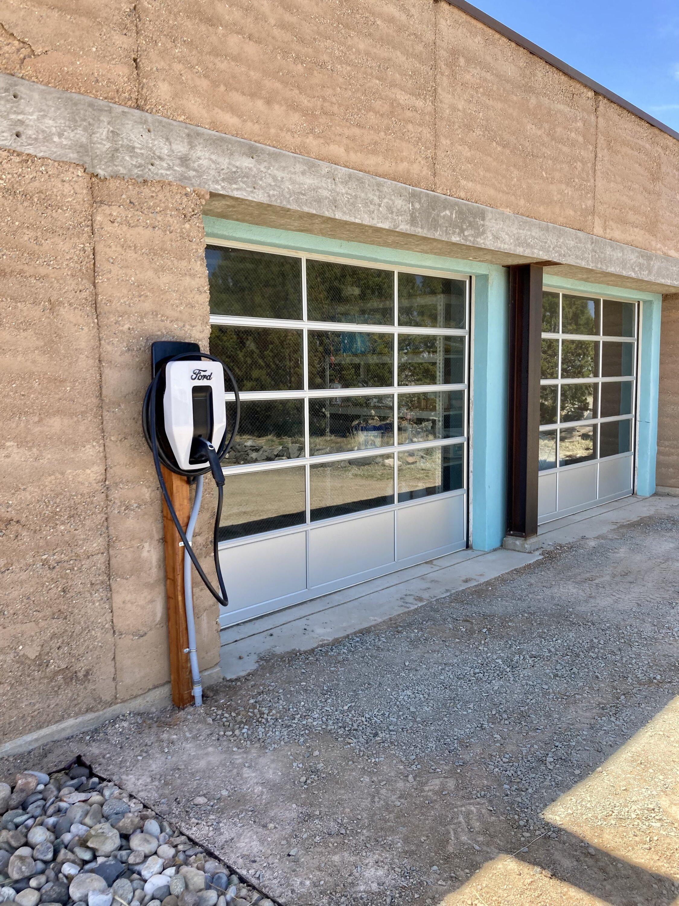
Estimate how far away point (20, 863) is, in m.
2.37
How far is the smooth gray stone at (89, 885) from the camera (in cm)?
230.3
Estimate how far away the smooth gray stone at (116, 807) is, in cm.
271.7
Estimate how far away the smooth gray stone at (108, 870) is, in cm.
240.4
